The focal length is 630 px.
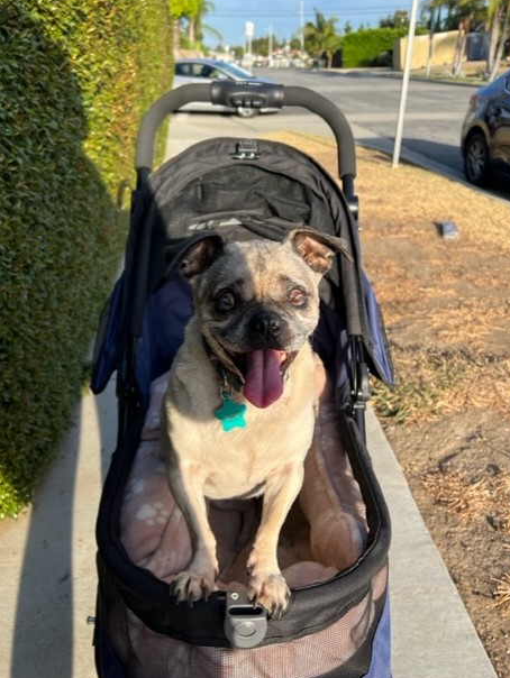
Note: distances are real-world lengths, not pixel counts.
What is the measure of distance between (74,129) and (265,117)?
17.4 m

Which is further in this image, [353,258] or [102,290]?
[102,290]

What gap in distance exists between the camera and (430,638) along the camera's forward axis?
2.49 meters

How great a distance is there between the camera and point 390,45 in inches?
2462

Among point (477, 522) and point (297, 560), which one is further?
point (477, 522)

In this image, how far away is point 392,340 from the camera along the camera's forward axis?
16.2 feet

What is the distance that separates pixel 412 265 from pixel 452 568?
4.25 m

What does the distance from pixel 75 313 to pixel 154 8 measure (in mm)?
6062

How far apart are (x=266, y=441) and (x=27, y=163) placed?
1575 mm

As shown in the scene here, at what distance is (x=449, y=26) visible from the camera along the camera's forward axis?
60.9 metres

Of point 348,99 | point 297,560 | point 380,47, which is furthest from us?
point 380,47

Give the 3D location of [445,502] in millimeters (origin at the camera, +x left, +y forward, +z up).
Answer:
(-988, 3252, -849)

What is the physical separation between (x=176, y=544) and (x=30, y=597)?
82cm

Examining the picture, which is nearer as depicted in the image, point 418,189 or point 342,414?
point 342,414

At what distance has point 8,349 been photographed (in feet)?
8.90

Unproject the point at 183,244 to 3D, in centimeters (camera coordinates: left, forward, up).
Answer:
(25, 223, 34)

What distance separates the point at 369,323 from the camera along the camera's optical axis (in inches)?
110

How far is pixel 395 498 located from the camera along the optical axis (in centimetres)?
327

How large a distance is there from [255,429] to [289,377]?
0.24 metres

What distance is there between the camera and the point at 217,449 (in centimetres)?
236

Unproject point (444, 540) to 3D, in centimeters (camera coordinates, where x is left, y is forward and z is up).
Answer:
(-91, 301, -97)

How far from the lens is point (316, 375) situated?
3.25 metres

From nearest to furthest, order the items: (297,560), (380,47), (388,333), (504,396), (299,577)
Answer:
(299,577) → (297,560) → (504,396) → (388,333) → (380,47)
